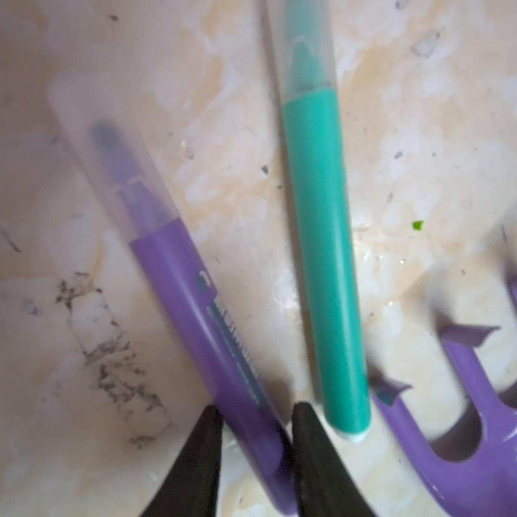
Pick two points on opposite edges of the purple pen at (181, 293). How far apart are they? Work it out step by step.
Physical span ≈ 1.6 cm
Edge pixels: (159, 305), (210, 278)
Span in pixels = √((210 − 159)² + (305 − 278)²) = 58 px
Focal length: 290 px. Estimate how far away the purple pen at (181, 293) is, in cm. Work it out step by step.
Depth = focal length × physical span / span in pixels = 290 × 1.6 / 58 = 8.0 cm
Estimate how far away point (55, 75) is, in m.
0.072
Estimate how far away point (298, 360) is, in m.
0.098
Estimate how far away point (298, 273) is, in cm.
9.2
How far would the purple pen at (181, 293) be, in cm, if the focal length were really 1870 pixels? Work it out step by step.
Depth = focal length × physical span / span in pixels = 1870 × 1.6 / 58 = 51.6 cm
